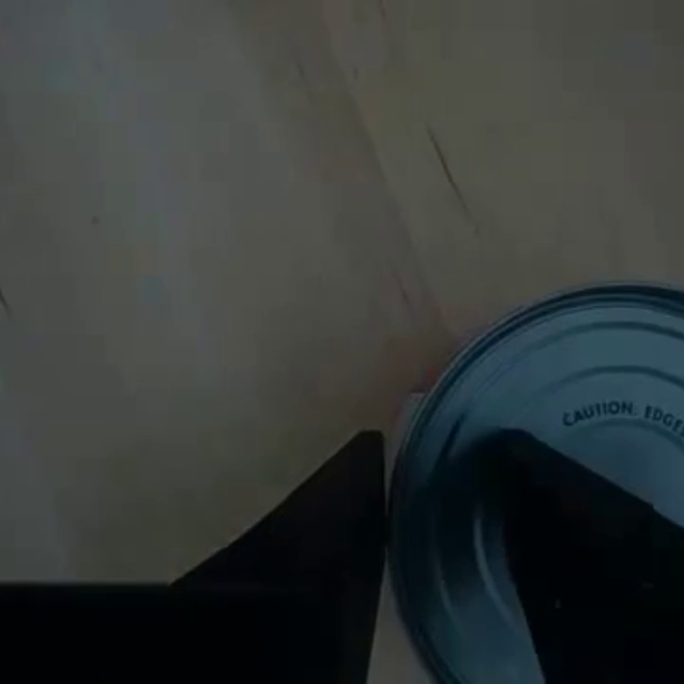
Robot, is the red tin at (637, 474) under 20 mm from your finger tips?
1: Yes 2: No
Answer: 2: No
